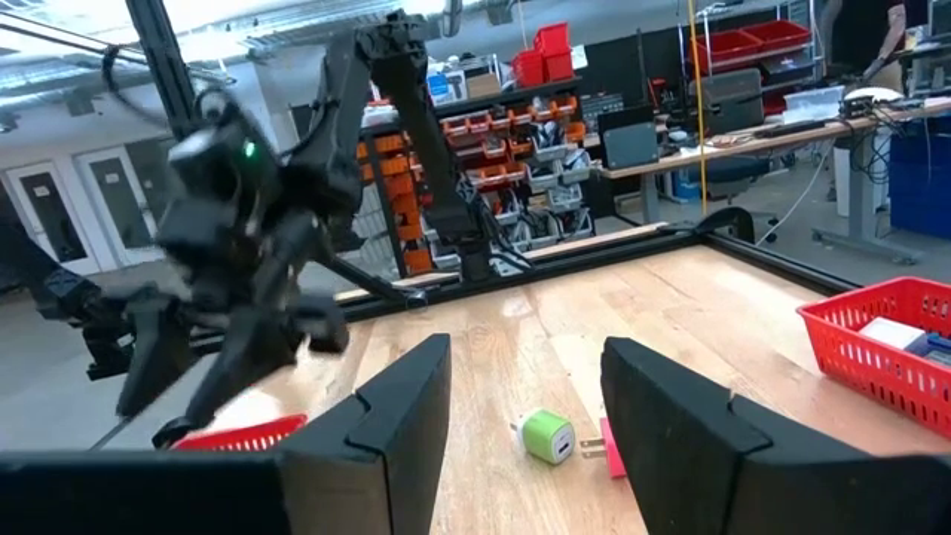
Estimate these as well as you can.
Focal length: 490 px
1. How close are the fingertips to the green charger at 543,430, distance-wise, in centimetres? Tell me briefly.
The separation between the fingertips and the green charger at 543,430 measures 27.2 cm.
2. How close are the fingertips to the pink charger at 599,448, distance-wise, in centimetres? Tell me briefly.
The separation between the fingertips and the pink charger at 599,448 measures 28.9 cm.
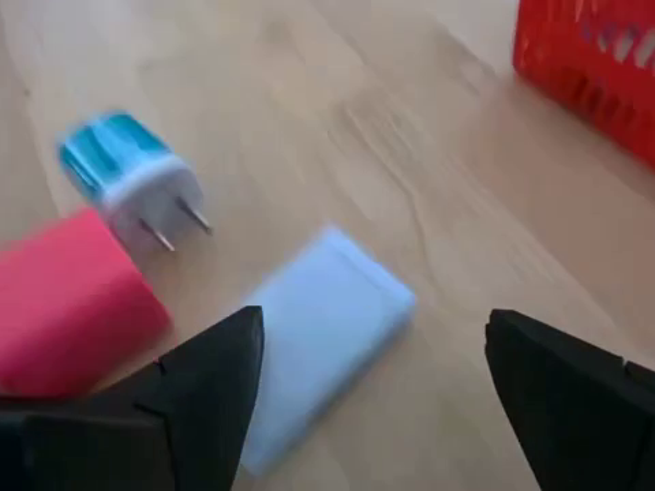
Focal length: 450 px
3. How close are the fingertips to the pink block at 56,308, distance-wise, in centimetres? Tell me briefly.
The separation between the fingertips and the pink block at 56,308 measures 7.3 cm.
